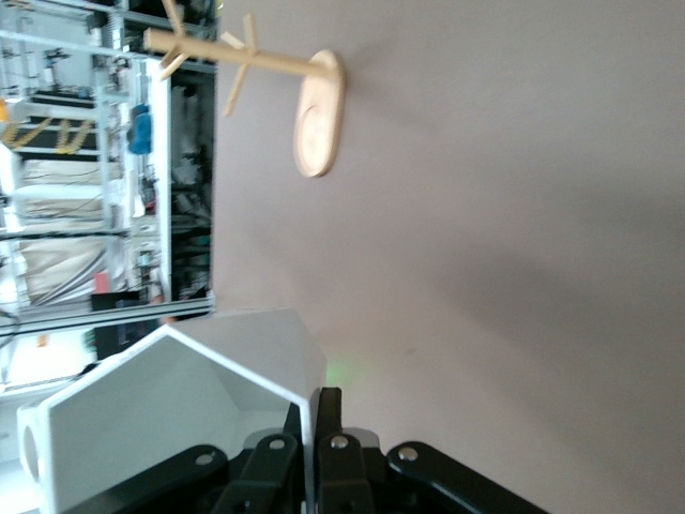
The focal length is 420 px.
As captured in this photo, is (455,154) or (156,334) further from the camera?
(455,154)

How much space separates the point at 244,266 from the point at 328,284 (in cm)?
51.9

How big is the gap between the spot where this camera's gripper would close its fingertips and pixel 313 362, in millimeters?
19

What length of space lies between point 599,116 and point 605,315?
0.585 feet

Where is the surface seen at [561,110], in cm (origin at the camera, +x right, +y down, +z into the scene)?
(20.7, -14.2, 39.4)

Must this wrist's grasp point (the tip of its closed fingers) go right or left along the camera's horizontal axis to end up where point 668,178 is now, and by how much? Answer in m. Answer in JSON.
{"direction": "right", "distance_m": 0.266}

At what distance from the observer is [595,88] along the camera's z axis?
36.6 cm

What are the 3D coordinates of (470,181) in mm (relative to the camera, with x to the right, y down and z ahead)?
(151, -93, 498)

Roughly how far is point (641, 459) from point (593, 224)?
20.7 cm

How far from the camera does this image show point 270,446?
0.381 ft

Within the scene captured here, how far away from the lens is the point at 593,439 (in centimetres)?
38.7

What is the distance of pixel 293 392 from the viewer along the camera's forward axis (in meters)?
0.131

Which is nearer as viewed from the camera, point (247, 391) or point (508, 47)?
point (247, 391)

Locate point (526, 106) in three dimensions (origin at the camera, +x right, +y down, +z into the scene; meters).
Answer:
(0.187, -0.158, 0.426)

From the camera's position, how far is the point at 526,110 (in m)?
0.427

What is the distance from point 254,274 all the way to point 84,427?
107.1 cm

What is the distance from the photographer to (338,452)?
0.113 meters

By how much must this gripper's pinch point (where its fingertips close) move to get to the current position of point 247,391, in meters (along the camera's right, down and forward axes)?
(-0.037, 0.005, 0.038)

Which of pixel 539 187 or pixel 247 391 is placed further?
pixel 539 187

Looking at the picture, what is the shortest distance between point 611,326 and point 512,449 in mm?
194

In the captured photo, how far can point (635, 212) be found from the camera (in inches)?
13.61

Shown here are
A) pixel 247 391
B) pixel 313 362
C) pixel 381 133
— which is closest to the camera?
pixel 313 362

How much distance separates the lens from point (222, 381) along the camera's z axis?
19.6cm

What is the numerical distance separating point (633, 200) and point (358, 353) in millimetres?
503

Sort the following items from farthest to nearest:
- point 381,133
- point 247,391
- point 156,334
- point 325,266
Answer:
1. point 325,266
2. point 381,133
3. point 247,391
4. point 156,334

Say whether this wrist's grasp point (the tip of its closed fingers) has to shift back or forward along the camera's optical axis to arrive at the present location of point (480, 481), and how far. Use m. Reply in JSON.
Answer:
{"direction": "back", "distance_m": 0.065}

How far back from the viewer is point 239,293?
4.383ft
